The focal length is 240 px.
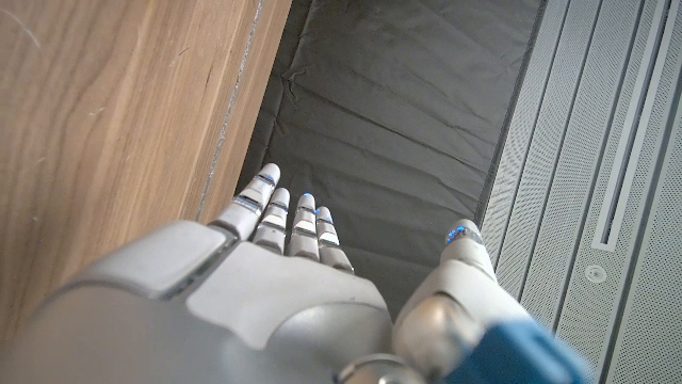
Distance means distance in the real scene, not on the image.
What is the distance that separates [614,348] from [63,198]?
1.620 metres

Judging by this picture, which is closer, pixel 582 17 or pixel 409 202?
pixel 409 202

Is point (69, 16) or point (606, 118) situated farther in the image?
point (606, 118)

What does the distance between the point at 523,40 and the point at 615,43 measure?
914 mm

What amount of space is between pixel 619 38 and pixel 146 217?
210.2 cm

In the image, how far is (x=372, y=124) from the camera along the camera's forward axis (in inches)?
29.96

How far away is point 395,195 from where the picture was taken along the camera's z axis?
791 millimetres

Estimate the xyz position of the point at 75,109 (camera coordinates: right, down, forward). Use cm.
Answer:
(-16.5, -5.2, 14.6)

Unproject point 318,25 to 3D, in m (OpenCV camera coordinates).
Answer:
(-0.079, -0.480, 0.707)

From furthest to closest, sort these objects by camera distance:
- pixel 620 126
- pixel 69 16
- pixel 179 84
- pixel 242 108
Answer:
pixel 620 126 > pixel 242 108 > pixel 179 84 > pixel 69 16

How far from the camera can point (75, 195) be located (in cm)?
16.4

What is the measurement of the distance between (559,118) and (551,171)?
311 millimetres

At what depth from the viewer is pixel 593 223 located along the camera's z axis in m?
1.147

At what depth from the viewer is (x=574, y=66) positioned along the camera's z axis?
56.62 inches

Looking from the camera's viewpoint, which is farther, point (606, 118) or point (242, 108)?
point (606, 118)

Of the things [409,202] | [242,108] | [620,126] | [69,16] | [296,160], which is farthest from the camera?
[620,126]

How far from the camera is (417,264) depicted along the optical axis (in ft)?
2.696

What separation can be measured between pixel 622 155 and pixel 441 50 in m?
1.054

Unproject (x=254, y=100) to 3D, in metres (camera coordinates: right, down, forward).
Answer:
(-0.223, -0.227, 0.587)

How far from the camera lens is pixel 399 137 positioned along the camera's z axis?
0.784m

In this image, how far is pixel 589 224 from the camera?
1157mm

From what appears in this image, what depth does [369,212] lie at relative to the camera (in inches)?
30.39

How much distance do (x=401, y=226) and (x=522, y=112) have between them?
1550 mm
